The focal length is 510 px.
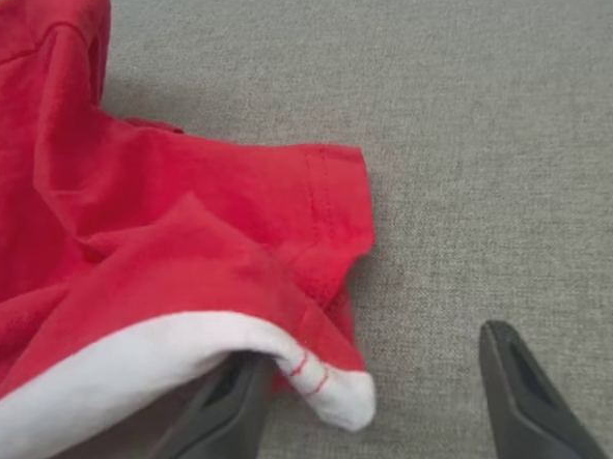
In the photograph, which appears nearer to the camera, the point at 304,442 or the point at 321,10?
the point at 304,442

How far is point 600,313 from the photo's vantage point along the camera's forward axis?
0.12 m

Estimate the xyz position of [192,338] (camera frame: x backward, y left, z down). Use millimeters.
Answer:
(-97, 21, 20)

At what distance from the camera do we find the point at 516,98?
0.18 metres

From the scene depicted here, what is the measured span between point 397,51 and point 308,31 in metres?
0.05

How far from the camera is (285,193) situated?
0.16 m

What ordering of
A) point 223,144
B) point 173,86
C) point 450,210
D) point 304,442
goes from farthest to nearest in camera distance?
point 173,86 > point 223,144 > point 450,210 > point 304,442

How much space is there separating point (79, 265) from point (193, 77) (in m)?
0.11

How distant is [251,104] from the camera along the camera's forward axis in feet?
0.73

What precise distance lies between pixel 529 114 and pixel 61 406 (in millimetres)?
161

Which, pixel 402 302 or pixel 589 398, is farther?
pixel 402 302

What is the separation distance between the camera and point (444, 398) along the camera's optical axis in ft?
0.39

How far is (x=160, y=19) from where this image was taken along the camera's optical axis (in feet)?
1.01

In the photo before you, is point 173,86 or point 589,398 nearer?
point 589,398

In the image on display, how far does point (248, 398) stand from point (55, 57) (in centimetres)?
13.5

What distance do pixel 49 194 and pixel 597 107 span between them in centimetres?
17.6

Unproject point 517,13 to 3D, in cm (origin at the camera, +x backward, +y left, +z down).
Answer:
(-21.2, -8.7, -8.9)

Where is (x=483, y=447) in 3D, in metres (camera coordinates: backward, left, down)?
(-0.110, -0.041, 0.050)

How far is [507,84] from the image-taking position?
184 millimetres

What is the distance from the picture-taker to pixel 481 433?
0.11 metres

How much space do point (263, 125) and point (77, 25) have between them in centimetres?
6.9

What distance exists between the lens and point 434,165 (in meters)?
0.17

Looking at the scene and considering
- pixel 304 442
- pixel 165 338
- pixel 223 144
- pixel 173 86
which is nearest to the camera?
pixel 165 338
